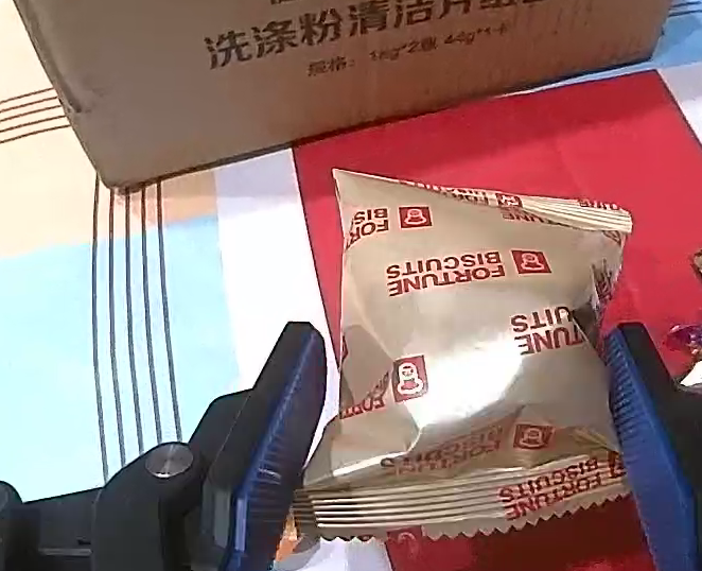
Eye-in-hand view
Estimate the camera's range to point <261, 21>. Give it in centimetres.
18.2 cm
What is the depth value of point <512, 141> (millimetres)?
234 mm
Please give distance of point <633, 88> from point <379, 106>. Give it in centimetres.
10.9 cm
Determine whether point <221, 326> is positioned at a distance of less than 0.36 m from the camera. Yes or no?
Yes
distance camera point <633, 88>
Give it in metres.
0.243 m
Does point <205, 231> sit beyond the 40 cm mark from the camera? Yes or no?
No
